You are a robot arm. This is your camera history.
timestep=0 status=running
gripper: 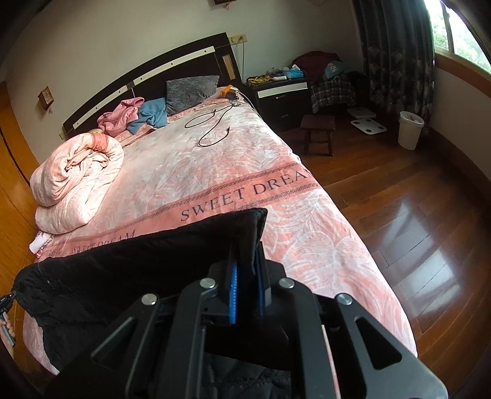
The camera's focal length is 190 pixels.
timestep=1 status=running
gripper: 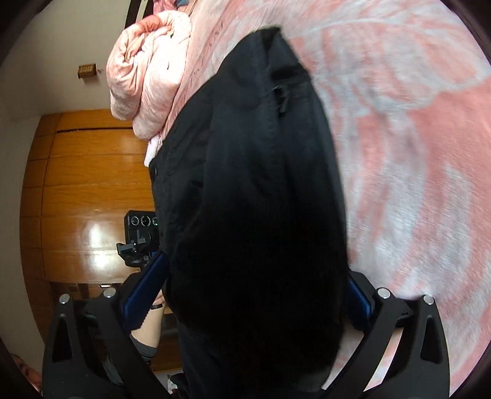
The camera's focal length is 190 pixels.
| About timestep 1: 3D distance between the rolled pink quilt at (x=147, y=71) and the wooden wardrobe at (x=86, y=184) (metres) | 1.9 |
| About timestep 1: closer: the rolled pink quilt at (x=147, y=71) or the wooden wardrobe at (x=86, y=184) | rolled pink quilt |
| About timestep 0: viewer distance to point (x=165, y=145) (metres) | 0.9 |
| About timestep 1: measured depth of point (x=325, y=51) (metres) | 0.1 |
